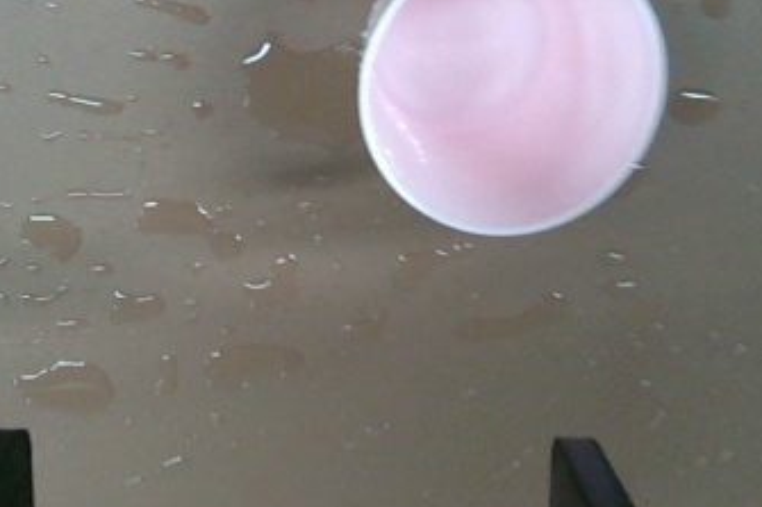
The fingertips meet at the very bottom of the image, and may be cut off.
Report the distance the cup near (x=512, y=80) lies ahead of the fingertips along the gripper's heading. (Unit: centimetres) 14.0 centimetres or so.
lateral/vertical alignment correction for the cup near (x=512, y=80)
(Unit: centimetres) Translate 6.5 centimetres to the right and 7.5 centimetres up.
